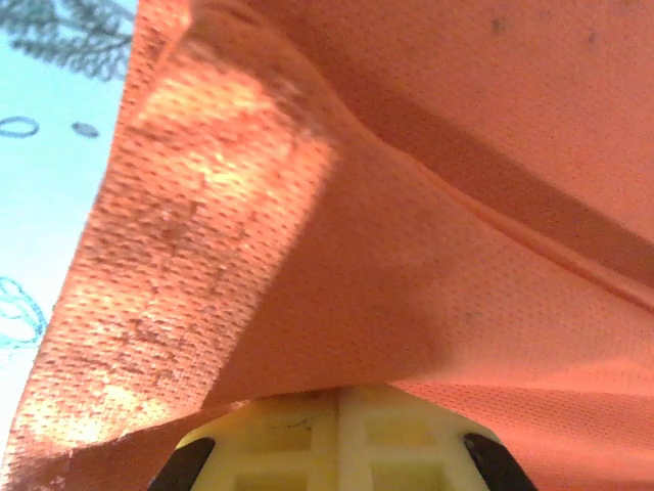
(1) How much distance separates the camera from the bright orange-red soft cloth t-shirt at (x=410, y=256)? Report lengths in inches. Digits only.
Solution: 2.8
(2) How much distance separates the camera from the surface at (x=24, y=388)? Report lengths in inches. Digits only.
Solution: 2.9
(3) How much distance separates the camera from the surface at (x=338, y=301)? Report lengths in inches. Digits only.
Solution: 2.9
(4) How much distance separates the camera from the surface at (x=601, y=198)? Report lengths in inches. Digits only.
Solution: 3.3
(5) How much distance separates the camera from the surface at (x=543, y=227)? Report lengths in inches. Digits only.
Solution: 3.3
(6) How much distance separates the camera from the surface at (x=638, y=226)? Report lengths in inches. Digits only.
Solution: 3.5
